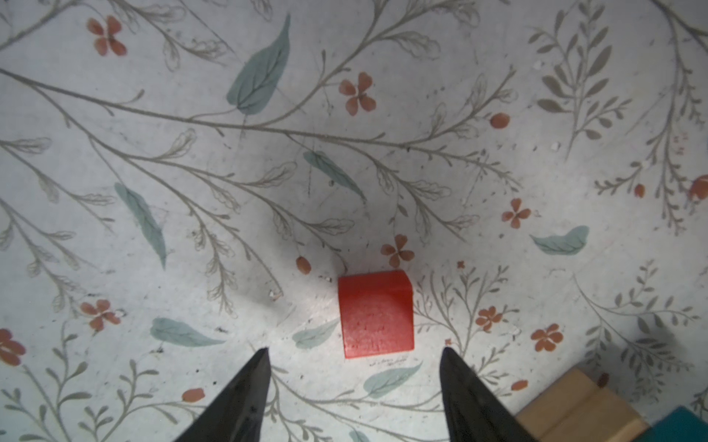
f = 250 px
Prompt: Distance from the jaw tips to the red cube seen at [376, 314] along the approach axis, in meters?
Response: Roughly 0.013 m.

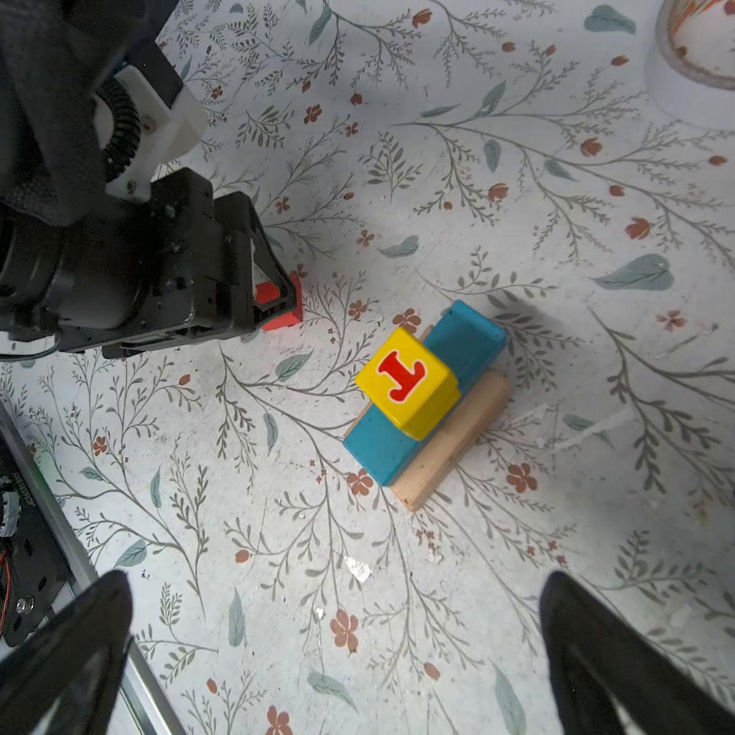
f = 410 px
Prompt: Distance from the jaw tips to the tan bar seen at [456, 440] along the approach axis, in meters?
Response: Roughly 0.100 m.

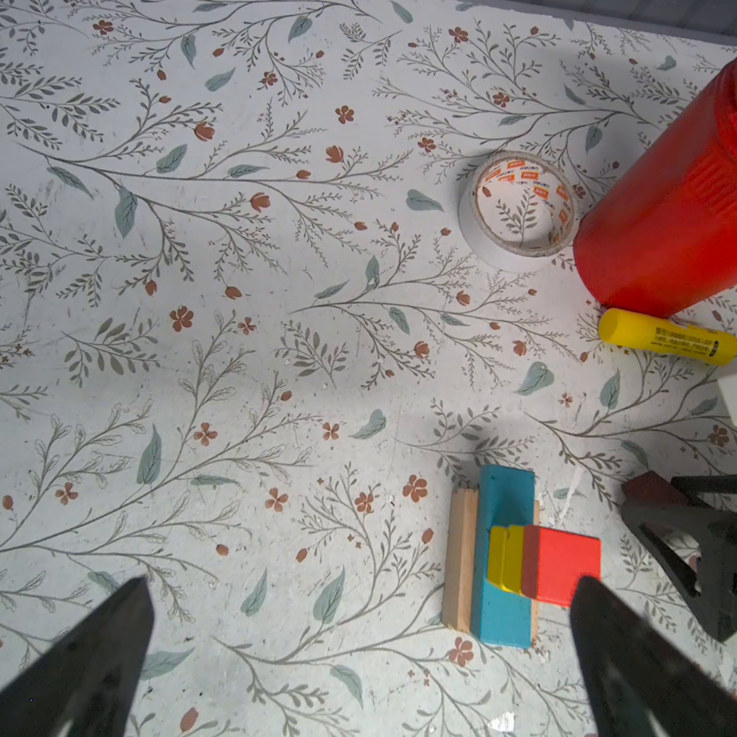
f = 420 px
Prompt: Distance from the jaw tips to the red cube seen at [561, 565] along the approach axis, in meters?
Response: Roughly 0.071 m.

